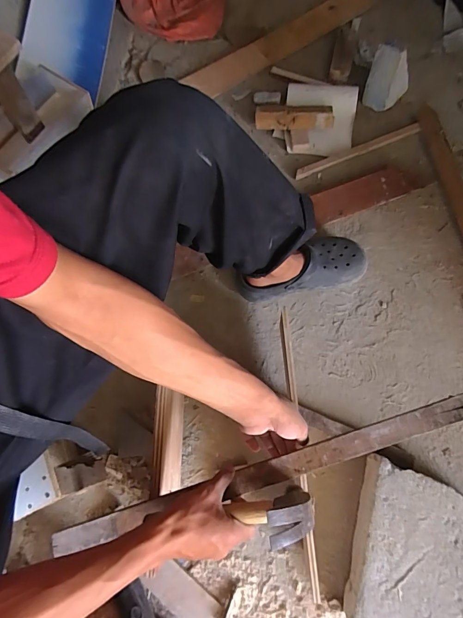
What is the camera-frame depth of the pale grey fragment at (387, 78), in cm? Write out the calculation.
Edges: (397, 47), (377, 111)
Actual size across the line of sight ≈ 17.1 cm
Size in pixels = √((397 − 377)² + (111 − 47)²) = 67 px
Focal length ≈ 350 px
Distance = focal length × actual size / size in pixels = 350 × 17.1 / 67 = 89.3 cm
